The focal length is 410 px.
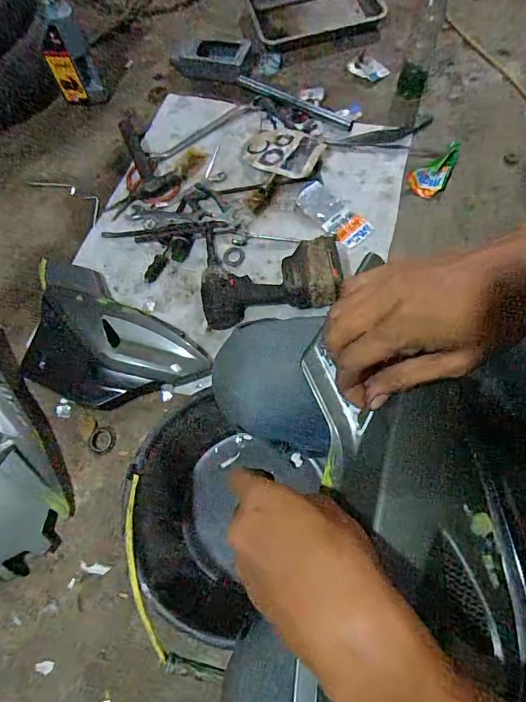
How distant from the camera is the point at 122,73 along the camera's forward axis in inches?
41.70

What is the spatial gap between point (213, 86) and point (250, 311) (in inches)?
26.59

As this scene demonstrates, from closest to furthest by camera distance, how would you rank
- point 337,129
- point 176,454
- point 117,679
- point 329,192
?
point 176,454 < point 117,679 < point 329,192 < point 337,129

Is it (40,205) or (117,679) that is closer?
(117,679)

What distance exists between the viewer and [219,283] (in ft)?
2.524

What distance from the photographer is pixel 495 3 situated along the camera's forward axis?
43.79 inches

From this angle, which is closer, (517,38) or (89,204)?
(89,204)

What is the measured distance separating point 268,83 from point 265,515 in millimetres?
1145

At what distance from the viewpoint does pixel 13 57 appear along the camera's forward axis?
0.946 m

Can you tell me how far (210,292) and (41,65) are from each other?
755 mm

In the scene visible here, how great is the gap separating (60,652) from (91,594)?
0.080 m

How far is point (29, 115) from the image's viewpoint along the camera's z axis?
99.6 centimetres

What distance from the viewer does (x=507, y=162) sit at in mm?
902

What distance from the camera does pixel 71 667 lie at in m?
0.586

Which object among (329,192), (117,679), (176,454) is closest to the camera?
(176,454)

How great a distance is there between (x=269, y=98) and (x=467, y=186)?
535 millimetres

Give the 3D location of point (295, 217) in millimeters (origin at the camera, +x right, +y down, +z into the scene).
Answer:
(70, -285, 869)

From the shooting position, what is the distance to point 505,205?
0.860m

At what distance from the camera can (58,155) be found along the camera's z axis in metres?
1.000

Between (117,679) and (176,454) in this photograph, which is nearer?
(176,454)

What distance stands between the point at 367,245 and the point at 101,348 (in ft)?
1.827

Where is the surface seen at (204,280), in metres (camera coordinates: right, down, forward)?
(-0.112, -0.133, 0.770)

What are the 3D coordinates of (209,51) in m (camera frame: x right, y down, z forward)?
(-0.139, -0.787, 1.065)
